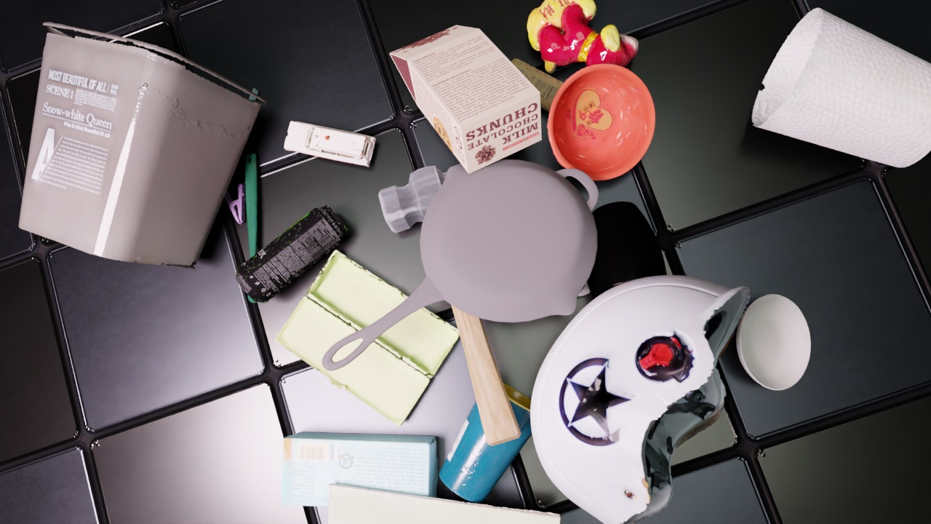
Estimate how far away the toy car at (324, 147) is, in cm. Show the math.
Edge pixels: (286, 135), (373, 152)
True size parallel to the image plane ≈ 11.0 cm
Size in the image = sqrt((373 - 286)^2 + (152 - 135)^2) = 89 px
Focal length ≈ 670 px
Distance from the camera = focal length * true size / size in the image = 670 * 11.0 / 89 = 82.8 cm
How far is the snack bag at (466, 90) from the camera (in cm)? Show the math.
Edge pixels: (441, 31), (510, 155)
True size parallel to the image plane ≈ 16.6 cm
Size in the image = sqrt((510 - 441)^2 + (155 - 31)^2) = 142 px
Distance from the camera = focal length * true size / size in the image = 670 * 16.6 / 142 = 78.3 cm
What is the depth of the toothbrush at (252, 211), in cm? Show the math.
Edge pixels: (251, 154), (251, 257)
True size parallel to the image plane ≈ 12.9 cm
Size in the image = 257 - 154 = 103 px
Distance from the camera = focal length * true size / size in the image = 670 * 12.9 / 103 = 83.9 cm
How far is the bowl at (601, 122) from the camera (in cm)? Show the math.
Edge pixels: (602, 63), (602, 181)
True size parallel to the image plane ≈ 13.6 cm
Size in the image = 181 - 63 = 118 px
Distance from the camera = focal length * true size / size in the image = 670 * 13.6 / 118 = 77.2 cm
